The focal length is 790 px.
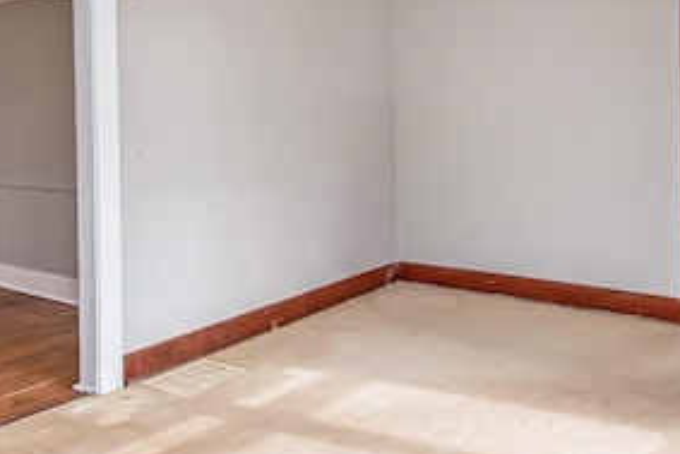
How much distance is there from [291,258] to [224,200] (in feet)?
2.42

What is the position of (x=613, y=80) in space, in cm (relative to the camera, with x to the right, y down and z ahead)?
(177, -95, 495)

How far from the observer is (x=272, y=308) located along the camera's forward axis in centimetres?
499

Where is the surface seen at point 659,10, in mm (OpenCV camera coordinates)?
(1975, -1335, 4709)

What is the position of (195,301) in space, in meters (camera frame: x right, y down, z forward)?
(-0.80, 0.41, 4.47)

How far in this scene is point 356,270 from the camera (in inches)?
226

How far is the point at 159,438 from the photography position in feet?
11.0

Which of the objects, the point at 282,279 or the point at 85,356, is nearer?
the point at 85,356

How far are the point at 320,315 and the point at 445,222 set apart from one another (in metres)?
1.26

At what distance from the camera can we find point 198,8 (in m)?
4.36

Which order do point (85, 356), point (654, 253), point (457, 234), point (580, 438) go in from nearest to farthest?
point (580, 438) < point (85, 356) < point (654, 253) < point (457, 234)

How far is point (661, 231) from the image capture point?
15.9 feet

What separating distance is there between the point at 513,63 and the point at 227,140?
82.4 inches

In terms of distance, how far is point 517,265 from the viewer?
218 inches

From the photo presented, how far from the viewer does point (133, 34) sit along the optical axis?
3998mm

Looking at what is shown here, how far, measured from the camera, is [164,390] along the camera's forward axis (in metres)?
3.94

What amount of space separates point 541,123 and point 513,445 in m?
2.74

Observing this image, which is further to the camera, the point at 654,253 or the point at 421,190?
the point at 421,190

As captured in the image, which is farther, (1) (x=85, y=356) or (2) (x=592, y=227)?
(2) (x=592, y=227)

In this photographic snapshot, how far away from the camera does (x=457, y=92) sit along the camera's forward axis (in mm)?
5669

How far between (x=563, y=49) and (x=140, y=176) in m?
2.86

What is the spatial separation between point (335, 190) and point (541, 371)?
6.75ft

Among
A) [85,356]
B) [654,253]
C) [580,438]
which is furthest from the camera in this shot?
[654,253]
